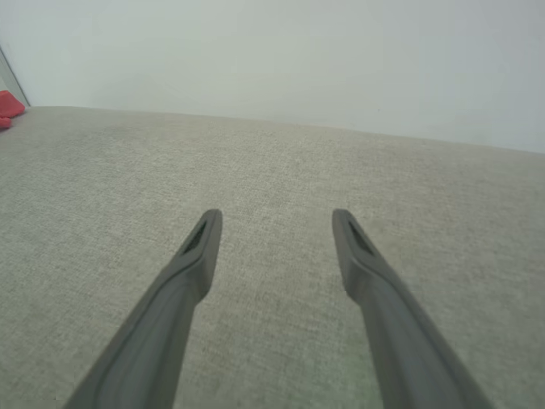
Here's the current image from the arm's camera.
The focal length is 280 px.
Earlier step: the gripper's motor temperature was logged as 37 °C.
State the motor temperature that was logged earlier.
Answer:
The logged motor temperature was 37 °C.
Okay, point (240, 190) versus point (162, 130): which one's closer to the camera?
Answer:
point (240, 190)
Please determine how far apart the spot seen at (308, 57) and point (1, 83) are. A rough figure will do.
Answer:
84 centimeters
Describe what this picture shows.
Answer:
Two dark gripper fingers reach over a mostly empty grey-beige textured surface, with a pale wall behind it and something red at the left edge.
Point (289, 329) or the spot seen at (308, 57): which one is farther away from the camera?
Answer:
the spot seen at (308, 57)
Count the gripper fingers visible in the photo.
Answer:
Two
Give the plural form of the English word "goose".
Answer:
Geese
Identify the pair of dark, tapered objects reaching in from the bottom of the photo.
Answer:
Gripper fingers
